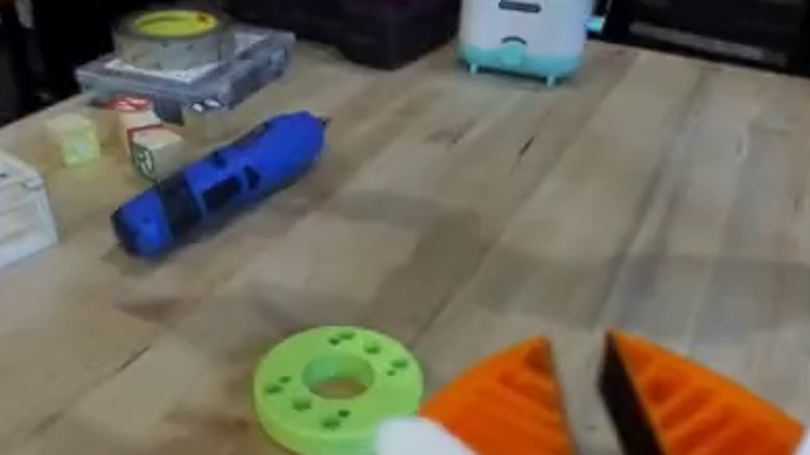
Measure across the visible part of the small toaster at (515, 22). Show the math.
True size ≈ 13.2 cm
Opposite edges: (460, 14), (587, 34)
Size in the image = √((587 − 460)² + (34 − 14)²) = 129 px
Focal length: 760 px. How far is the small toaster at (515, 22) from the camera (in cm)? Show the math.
Distance from the camera = focal length × true size / size in the image = 760 × 13.2 / 129 = 77.8 cm
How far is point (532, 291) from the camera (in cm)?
49.7
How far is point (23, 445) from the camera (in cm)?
37.5
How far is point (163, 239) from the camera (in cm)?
49.6
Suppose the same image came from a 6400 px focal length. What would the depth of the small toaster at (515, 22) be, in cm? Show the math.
Distance from the camera = focal length × true size / size in the image = 6400 × 13.2 / 129 = 654.9 cm
